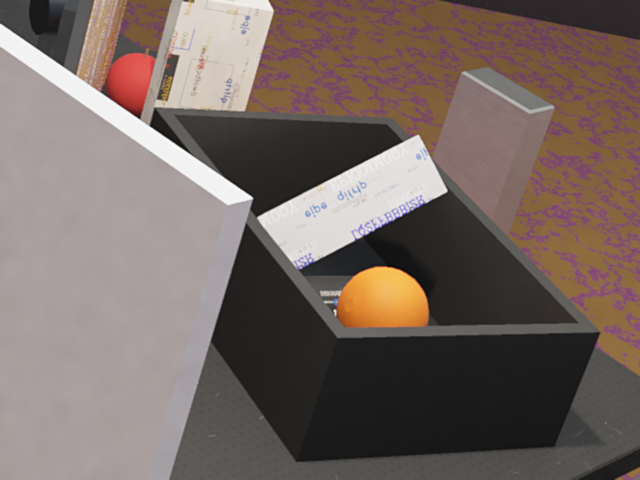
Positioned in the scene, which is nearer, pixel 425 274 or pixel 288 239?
pixel 288 239

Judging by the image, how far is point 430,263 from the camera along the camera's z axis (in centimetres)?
185.2

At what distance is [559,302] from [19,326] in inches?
24.60

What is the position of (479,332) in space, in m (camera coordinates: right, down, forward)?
(0.129, 0.075, 1.595)

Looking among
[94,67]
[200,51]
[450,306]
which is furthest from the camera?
[200,51]

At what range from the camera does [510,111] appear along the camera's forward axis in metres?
3.35

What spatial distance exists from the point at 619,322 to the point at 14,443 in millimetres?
2873

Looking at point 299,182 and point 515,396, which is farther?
point 299,182

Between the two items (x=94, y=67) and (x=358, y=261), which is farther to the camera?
(x=358, y=261)

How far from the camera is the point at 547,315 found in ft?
5.57

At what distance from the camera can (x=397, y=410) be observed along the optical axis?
1596 millimetres

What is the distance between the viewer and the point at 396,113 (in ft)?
15.12

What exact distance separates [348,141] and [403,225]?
9.9cm

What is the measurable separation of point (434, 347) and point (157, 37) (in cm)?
311.7

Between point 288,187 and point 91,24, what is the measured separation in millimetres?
633

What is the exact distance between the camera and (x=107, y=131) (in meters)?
1.11

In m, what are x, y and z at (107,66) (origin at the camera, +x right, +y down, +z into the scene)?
(-0.195, -0.159, 1.806)

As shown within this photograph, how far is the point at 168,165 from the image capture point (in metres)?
1.08

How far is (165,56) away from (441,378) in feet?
1.78

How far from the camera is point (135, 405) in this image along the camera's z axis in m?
1.14

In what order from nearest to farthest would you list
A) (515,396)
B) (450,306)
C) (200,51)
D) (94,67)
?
(94,67)
(515,396)
(450,306)
(200,51)

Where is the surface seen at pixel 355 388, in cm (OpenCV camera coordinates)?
(2.8, 11.8, 156.1)

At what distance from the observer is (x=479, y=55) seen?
5.10 meters
